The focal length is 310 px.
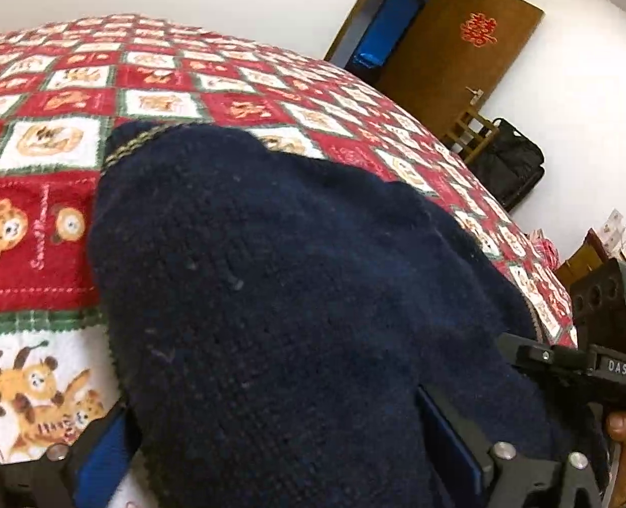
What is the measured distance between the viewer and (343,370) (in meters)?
0.080

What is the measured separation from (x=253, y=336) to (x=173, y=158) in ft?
0.235

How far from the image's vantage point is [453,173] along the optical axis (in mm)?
601

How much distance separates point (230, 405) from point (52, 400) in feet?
0.255

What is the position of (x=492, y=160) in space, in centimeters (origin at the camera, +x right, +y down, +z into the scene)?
(123.4, -67.5, 179.7)

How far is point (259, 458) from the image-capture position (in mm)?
57

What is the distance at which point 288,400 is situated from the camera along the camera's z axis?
6.8 centimetres

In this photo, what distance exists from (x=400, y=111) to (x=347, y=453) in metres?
0.874

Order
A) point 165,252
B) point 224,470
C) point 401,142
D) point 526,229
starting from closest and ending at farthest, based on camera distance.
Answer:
point 224,470 < point 165,252 < point 401,142 < point 526,229

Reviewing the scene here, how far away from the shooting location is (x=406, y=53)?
2307 millimetres

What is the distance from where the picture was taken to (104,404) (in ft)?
0.278

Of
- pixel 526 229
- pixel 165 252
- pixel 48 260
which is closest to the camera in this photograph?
pixel 165 252

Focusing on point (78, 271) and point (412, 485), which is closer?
point (412, 485)

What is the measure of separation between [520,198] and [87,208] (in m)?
2.225

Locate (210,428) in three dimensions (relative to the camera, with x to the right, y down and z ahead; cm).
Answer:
(-2.3, 4.0, 6.1)

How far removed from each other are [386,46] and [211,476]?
4706 millimetres

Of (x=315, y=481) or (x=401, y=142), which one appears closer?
(x=315, y=481)

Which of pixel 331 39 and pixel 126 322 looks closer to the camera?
pixel 126 322

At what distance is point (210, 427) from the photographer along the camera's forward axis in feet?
0.199

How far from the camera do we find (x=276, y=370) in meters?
0.071

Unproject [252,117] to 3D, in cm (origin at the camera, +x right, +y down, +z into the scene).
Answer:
(-6.1, -15.1, 30.7)

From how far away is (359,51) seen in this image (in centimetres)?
350.4

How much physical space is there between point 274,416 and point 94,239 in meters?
0.088
